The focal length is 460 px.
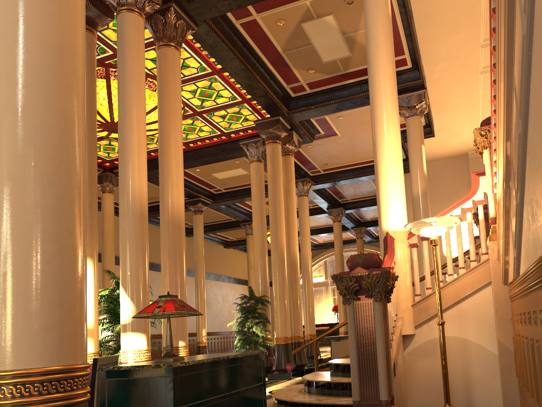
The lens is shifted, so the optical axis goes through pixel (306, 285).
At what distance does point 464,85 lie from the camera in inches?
412

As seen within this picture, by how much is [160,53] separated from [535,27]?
6043 millimetres

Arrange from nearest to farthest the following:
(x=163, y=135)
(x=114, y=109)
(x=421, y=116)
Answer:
(x=163, y=135) → (x=114, y=109) → (x=421, y=116)

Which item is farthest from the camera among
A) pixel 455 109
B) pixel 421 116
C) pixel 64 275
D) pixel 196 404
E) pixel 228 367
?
pixel 455 109

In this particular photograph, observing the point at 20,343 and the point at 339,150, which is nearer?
the point at 20,343

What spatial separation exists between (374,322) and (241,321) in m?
7.03

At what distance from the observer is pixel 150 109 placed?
31.3 ft

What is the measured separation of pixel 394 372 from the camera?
463cm

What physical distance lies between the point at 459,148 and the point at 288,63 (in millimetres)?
7316

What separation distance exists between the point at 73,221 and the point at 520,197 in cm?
285

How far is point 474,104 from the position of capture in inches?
450

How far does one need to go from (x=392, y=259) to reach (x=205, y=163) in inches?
364

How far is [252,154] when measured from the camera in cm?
1161

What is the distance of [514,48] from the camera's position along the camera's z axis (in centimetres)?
292

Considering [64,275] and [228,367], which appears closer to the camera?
[64,275]

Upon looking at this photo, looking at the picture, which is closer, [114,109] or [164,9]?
[164,9]

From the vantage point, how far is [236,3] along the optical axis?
22.4 feet

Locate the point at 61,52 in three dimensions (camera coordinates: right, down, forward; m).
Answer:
(-0.98, -0.91, 1.80)

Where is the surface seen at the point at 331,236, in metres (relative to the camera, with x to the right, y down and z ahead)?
(1.32, -2.75, 25.57)

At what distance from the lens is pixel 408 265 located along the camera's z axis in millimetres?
5473

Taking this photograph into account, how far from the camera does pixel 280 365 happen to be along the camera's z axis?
9984 mm

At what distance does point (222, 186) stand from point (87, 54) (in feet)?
31.5

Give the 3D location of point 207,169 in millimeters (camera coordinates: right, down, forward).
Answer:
(-3146, -3594, 14243)
